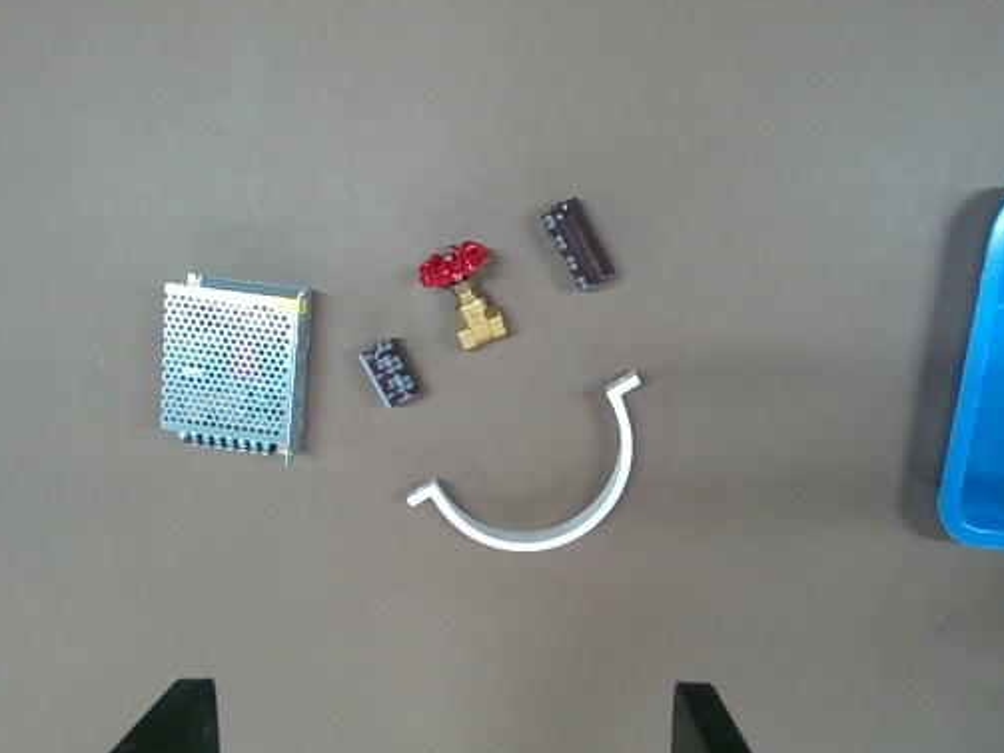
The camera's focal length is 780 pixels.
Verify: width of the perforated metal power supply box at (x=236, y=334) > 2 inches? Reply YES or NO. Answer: YES
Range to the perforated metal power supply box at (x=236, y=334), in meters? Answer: 0.561 meters
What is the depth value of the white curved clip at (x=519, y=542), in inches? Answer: 23.7 inches
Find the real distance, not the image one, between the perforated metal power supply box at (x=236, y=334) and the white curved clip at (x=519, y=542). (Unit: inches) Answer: 10.3 inches
